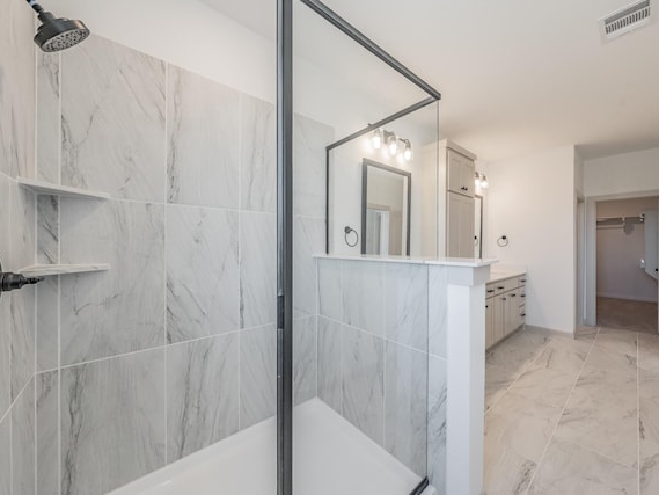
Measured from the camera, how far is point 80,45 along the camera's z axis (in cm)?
112

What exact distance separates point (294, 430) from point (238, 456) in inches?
25.5

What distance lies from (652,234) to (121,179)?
29.7ft

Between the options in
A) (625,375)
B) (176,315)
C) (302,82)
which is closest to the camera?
(302,82)

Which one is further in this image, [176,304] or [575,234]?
[575,234]

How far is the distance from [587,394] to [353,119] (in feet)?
9.24

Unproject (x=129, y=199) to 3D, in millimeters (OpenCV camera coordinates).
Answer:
(-859, -205, 1223)

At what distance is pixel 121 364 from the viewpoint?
3.99 ft

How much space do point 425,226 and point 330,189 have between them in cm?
98

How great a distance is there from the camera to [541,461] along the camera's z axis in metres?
1.54

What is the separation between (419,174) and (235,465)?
6.74 ft

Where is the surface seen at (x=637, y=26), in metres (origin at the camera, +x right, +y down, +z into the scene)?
(1.82, -1.30, 1.56)

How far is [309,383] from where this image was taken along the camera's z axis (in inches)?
45.8

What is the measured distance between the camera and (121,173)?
121 centimetres

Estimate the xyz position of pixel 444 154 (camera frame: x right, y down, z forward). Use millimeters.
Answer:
(1131, -910, 2669)

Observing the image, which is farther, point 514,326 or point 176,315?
point 514,326

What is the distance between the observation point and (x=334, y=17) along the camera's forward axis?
1.21 metres

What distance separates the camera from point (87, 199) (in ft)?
3.75

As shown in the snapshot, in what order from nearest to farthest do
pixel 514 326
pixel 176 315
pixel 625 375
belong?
pixel 176 315
pixel 625 375
pixel 514 326

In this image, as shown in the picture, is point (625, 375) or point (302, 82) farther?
point (625, 375)

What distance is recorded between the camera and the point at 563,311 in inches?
140

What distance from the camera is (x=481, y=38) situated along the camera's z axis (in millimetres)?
1716

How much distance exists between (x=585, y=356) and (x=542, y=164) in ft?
8.22
